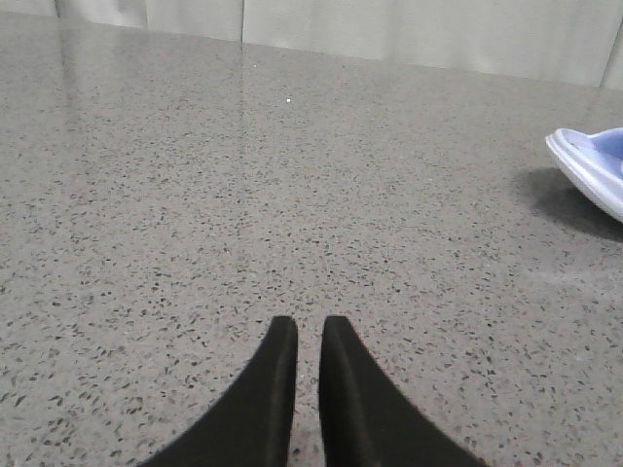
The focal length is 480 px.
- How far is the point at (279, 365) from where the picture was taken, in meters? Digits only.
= 0.088
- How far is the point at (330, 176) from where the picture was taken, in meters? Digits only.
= 0.312
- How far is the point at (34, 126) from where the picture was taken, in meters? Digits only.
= 0.329
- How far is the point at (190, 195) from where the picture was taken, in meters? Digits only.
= 0.274
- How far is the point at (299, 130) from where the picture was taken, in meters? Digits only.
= 0.371
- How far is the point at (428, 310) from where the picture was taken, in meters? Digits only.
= 0.212
